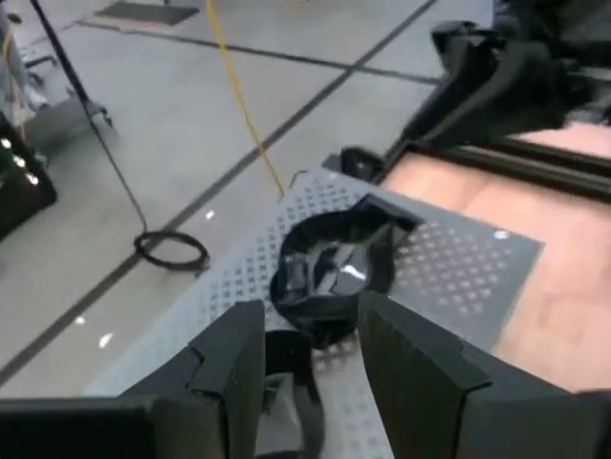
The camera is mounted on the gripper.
The distance from the black plate at pixel (336, 273) to point (1, 218) is 89.3 inches.
The scene depth at the black plate at pixel (336, 273) is 13.1 inches.
The distance between the lens and point (540, 125) is 11.0 inches.
Point (462, 59) lies at roughly 11.9 inches from the camera.
Of point (64, 432) and point (213, 230), the camera is farther from point (213, 230).
The estimated depth of point (77, 115) from the camera is 100.8 inches.
